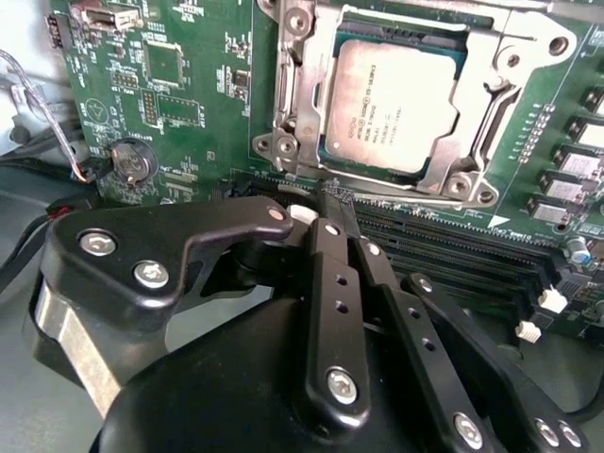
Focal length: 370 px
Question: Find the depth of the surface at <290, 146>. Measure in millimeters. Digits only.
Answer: 153

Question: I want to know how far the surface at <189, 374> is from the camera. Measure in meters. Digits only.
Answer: 0.062

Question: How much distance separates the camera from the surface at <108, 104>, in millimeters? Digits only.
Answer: 174

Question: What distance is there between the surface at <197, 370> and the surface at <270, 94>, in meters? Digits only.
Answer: 0.115

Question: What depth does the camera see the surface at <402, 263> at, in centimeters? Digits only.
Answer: 17.4

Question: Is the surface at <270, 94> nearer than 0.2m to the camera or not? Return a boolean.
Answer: true

